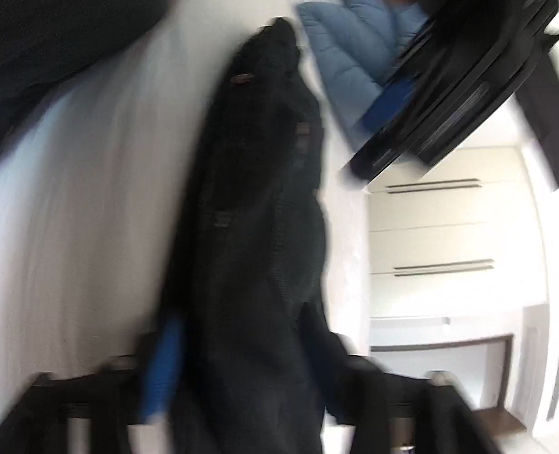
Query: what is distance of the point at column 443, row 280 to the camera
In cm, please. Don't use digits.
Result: two hundred fifty-three centimetres
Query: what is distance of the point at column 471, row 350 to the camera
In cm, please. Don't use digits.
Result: two hundred sixty-four centimetres
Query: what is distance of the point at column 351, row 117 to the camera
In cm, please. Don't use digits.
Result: seventy-nine centimetres
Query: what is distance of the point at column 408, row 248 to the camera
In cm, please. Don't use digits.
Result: two hundred eighty-three centimetres
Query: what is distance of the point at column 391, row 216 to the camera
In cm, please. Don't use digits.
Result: three hundred three centimetres
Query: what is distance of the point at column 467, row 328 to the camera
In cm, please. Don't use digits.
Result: two hundred fifty-three centimetres
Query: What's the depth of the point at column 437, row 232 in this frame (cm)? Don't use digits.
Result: two hundred seventy-two centimetres
